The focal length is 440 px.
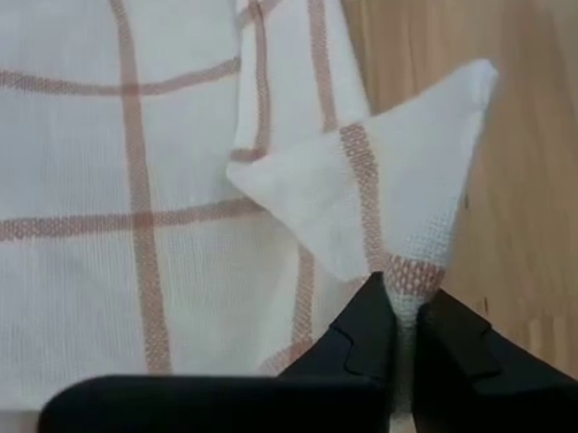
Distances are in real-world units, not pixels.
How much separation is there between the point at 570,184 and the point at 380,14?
0.10m

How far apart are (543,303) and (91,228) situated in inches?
6.46

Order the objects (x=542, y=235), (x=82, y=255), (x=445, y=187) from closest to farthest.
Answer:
(x=445, y=187), (x=542, y=235), (x=82, y=255)

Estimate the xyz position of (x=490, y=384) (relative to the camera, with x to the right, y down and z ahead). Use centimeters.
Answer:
(2.6, 2.2, 5.3)

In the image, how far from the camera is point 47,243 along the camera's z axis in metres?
0.17

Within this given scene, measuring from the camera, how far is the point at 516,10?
6.04 inches

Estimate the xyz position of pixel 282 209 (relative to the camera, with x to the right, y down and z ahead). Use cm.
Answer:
(-0.2, -0.2, 15.2)

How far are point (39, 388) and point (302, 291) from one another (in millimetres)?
101

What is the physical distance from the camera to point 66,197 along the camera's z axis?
0.18 meters

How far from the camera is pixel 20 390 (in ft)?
0.54

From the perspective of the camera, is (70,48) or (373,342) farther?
(70,48)

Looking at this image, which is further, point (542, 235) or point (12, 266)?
point (12, 266)

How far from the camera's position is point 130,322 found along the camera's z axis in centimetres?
16.2

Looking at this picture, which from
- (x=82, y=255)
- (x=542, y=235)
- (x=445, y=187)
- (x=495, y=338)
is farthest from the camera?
(x=82, y=255)

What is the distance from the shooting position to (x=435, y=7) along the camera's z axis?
16.3cm

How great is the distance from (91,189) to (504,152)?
15.6 centimetres

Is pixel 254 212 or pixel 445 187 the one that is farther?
pixel 254 212

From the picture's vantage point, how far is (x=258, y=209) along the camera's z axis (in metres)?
0.16

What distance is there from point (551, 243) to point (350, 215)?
0.224 ft

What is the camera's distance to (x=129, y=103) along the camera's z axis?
187mm

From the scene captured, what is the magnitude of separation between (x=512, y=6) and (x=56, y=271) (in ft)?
0.65

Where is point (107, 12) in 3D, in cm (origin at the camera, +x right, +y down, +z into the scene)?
(-7.8, -8.8, 19.8)

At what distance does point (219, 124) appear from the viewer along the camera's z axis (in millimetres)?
177
